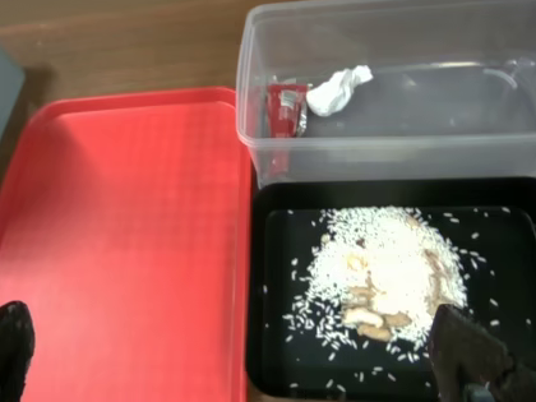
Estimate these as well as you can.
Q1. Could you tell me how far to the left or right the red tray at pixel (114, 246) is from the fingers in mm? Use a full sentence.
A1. Taken left-right from the claw, the red tray at pixel (114, 246) is located 127 mm to the left.

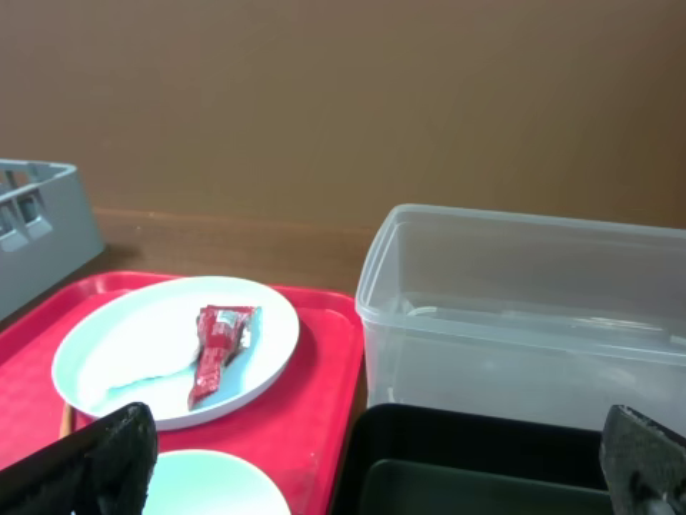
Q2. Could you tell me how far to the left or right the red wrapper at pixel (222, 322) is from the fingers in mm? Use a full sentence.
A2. Taken left-right from the claw, the red wrapper at pixel (222, 322) is located 137 mm to the left.

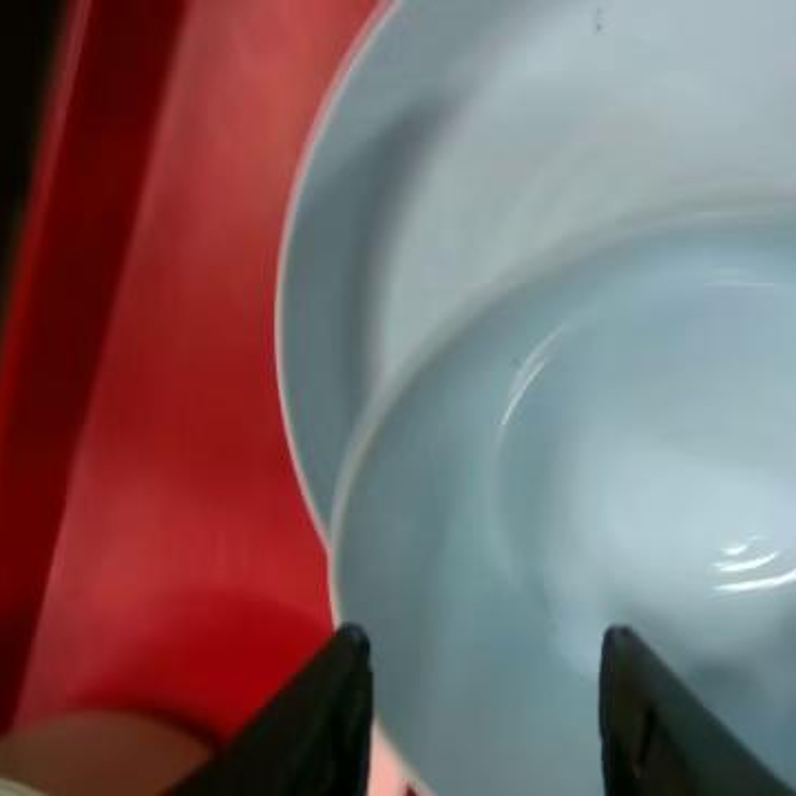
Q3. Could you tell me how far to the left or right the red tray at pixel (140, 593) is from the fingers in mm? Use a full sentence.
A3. Taken left-right from the claw, the red tray at pixel (140, 593) is located 91 mm to the left.

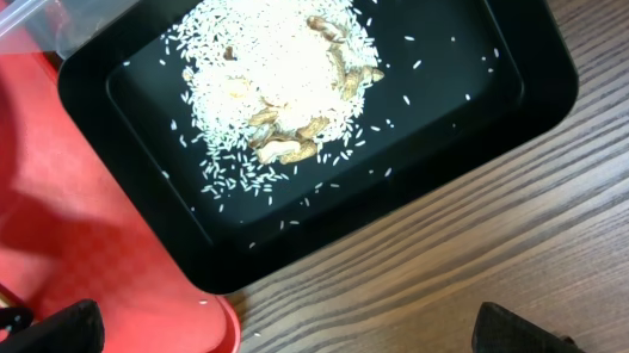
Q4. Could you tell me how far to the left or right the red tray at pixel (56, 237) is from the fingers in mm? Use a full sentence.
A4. Taken left-right from the claw, the red tray at pixel (56, 237) is located 192 mm to the left.

